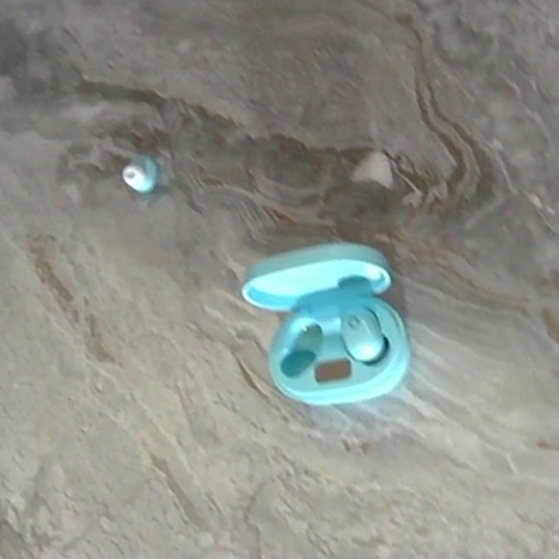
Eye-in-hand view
What's the straight-line gap from fingertip to the earbud seen at x=362, y=333, in centimetres? Just the number. 16.6
How far left or right of the fingertips is the lid seen at x=283, y=278, in centimetres? Just the number. Count right as positive. -0.8
Give the horizontal offset in the image from the fingertips to the blue charging case seen at x=317, y=285. (in centimetres) Just the number. Use signs: + is right. +0.6
How far past the fingertips, in the pointing direction, is the blue charging case seen at x=317, y=285, in centimetres? Just the number. 16.8
